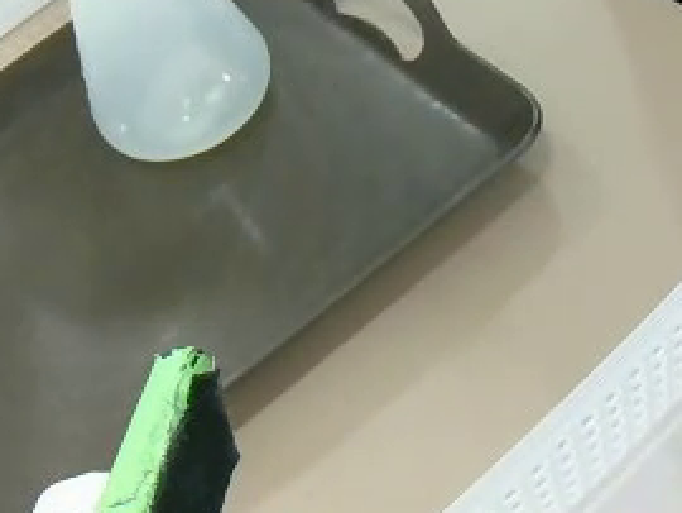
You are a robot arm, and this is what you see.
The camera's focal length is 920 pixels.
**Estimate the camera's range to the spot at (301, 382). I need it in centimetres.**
40.6 centimetres

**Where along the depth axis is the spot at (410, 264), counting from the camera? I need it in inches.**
16.7 inches

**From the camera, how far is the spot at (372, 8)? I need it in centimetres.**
51.0 centimetres

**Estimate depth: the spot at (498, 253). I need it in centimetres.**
41.6 centimetres

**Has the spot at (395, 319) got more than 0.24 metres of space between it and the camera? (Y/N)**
Y

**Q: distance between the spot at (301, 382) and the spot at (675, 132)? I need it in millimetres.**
216 millimetres

